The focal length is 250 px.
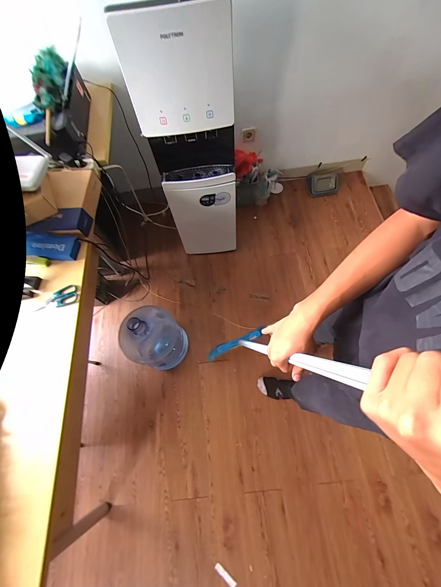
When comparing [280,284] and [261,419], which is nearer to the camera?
[261,419]

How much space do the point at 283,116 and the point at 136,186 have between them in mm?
966

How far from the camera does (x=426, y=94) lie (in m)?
1.296

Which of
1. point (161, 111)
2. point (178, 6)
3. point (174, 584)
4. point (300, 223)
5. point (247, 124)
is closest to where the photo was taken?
point (178, 6)

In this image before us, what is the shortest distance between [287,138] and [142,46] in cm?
107.8

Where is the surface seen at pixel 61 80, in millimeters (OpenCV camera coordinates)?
(-565, -755, 898)

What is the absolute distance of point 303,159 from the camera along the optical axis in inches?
65.89

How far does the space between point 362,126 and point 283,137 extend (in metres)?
0.457

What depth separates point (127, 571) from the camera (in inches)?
41.81

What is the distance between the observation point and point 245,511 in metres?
1.130

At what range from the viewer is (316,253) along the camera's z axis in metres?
1.588

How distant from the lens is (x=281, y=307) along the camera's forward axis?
4.762 feet

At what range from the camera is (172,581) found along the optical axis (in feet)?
3.406

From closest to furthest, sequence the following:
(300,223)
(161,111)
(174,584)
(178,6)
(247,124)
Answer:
1. (178,6)
2. (161,111)
3. (174,584)
4. (247,124)
5. (300,223)

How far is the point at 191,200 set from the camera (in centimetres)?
118.4

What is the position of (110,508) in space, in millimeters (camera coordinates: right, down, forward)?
(-495, 968, 1137)

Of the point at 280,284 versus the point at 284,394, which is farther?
the point at 280,284

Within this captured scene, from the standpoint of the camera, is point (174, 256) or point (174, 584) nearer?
point (174, 584)

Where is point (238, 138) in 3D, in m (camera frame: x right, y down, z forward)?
(0.108, -0.927, 1.517)

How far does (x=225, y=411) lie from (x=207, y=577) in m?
0.632

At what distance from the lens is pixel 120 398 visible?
1.317 m

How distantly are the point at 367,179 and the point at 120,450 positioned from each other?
2.307 metres

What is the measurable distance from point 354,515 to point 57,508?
3.936 ft
